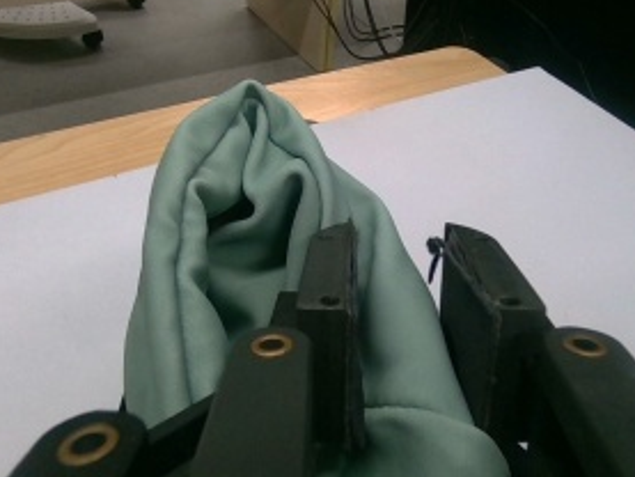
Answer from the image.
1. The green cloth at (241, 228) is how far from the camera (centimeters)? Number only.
12
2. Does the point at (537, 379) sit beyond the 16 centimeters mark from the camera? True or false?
False
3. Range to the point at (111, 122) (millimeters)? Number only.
402
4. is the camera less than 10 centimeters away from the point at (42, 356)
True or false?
False
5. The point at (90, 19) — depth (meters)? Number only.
1.60
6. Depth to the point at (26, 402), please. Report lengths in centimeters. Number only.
22
